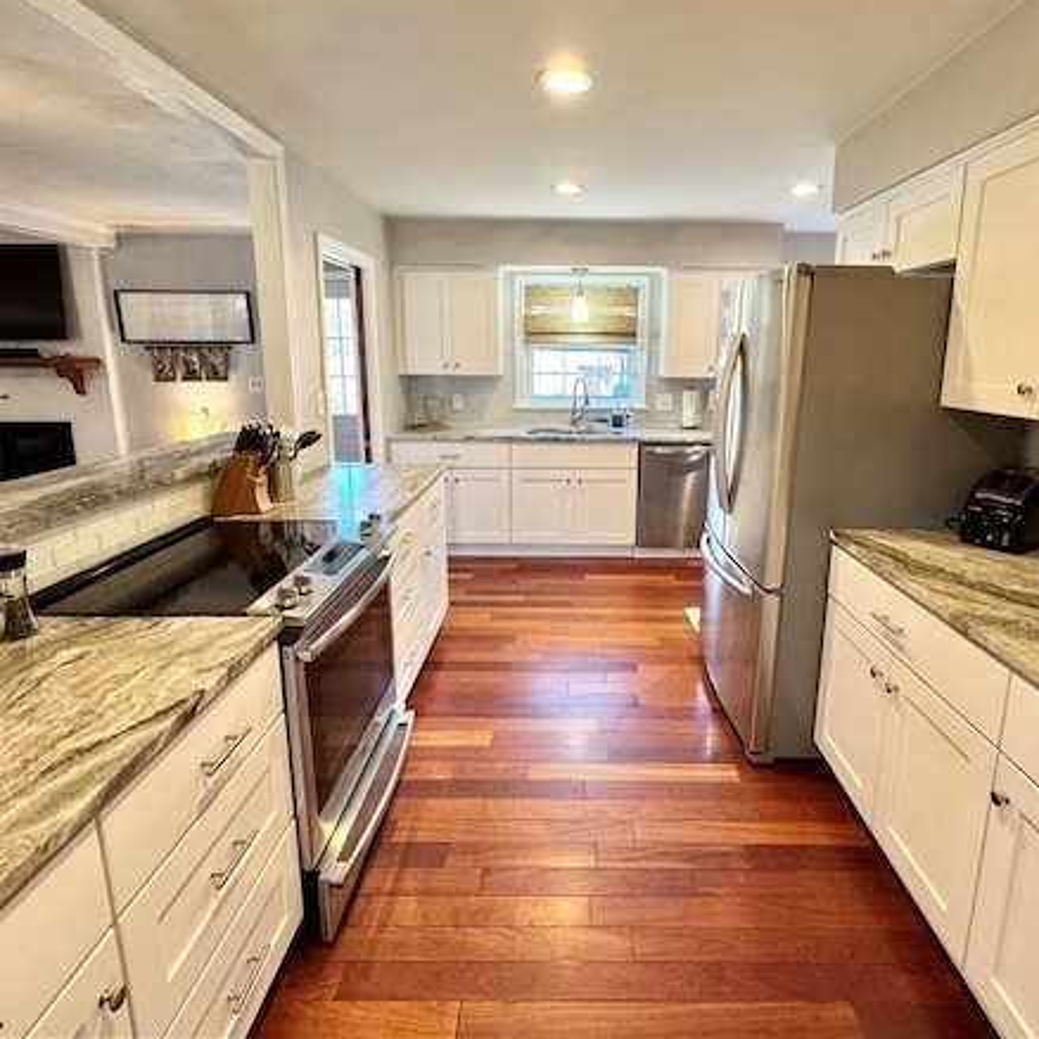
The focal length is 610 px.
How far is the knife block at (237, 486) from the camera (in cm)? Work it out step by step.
Edges: (241, 453), (241, 517)
Real size ≈ 22.5 cm
Apparent size = 517 − 453 = 64 px
Depth = focal length × real size / apparent size = 610 × 22.5 / 64 = 214.5 cm
